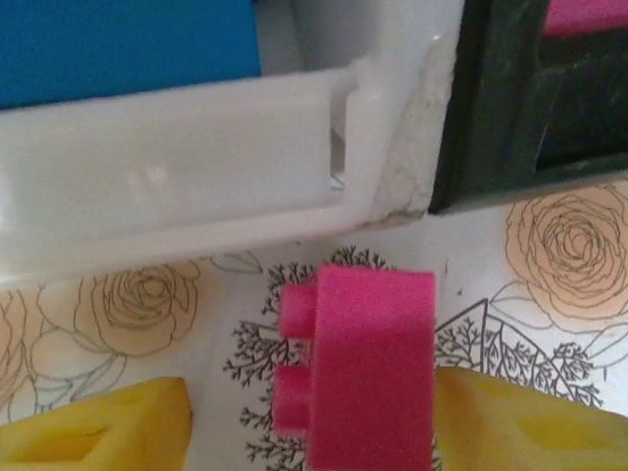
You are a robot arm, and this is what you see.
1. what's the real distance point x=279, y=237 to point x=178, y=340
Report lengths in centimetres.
4.5 cm
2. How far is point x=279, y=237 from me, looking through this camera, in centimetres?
6.6 cm
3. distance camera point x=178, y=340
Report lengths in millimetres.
97 mm
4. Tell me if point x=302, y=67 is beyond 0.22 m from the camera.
no
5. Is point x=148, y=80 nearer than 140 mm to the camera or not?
yes
